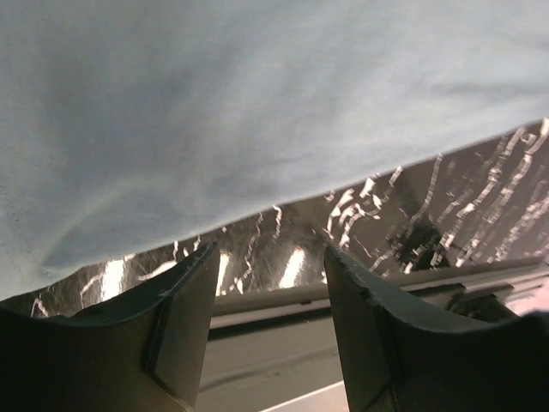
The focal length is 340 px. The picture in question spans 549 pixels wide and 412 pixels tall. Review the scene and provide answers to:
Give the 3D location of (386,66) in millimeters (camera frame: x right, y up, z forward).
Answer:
(60, 78, 182)

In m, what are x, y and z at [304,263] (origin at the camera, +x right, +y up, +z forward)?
(0.021, -0.039, 0.244)

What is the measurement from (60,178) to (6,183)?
0.057ft

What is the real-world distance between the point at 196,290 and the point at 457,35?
7.86 inches

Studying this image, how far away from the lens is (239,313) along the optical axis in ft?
0.789

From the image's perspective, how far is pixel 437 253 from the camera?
1.144ft

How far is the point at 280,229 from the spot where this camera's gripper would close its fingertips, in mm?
64

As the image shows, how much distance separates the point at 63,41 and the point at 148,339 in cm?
10.3

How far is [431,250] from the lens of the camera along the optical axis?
0.339 m

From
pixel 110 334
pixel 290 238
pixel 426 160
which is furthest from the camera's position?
pixel 426 160

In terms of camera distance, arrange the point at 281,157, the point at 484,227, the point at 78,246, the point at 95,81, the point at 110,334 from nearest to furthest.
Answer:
the point at 110,334 → the point at 95,81 → the point at 78,246 → the point at 281,157 → the point at 484,227

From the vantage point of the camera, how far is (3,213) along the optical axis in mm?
129

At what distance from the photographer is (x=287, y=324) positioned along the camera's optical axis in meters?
0.278

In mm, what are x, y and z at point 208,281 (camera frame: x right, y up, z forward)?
(-26, -28, 131)

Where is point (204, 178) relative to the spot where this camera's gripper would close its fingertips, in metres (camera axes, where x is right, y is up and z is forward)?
(-0.033, 0.035, 0.016)

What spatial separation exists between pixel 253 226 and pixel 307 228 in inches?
1.69

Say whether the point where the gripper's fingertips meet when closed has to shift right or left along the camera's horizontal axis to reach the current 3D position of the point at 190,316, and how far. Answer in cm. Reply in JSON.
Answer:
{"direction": "left", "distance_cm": 2.5}

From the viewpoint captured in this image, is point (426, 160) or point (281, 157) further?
point (426, 160)

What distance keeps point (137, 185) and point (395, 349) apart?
127mm

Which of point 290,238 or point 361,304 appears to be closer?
point 361,304

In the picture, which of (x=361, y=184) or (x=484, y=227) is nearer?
(x=361, y=184)

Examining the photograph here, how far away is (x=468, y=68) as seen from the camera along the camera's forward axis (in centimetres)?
21.0

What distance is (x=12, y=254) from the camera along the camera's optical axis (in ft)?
0.453

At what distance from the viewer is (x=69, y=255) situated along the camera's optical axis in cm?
15.2

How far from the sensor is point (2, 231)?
0.132 m

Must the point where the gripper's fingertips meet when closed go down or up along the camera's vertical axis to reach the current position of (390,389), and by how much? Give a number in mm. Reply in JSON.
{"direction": "down", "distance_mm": 18}

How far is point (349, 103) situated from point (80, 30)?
129 millimetres
